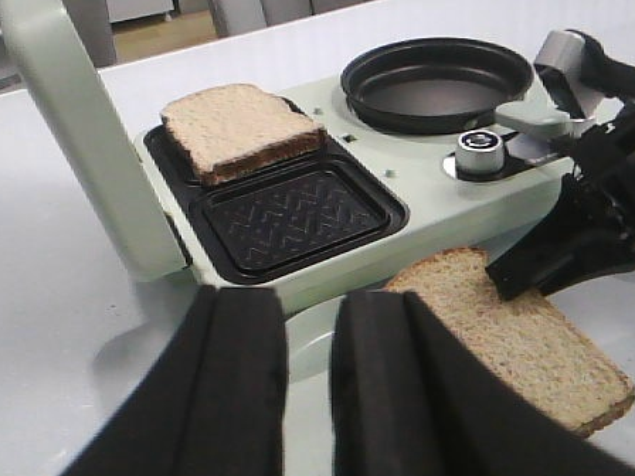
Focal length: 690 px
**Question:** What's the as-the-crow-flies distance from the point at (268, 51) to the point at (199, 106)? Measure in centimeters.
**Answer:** 32.5 centimeters

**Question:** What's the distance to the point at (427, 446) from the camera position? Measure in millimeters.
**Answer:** 83 millimeters

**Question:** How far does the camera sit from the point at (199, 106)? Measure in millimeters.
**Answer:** 591 millimeters

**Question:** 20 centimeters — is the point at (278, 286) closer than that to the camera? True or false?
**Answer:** False

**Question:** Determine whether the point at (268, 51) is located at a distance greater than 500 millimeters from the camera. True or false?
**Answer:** True

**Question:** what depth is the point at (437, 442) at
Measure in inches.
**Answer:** 3.3 inches

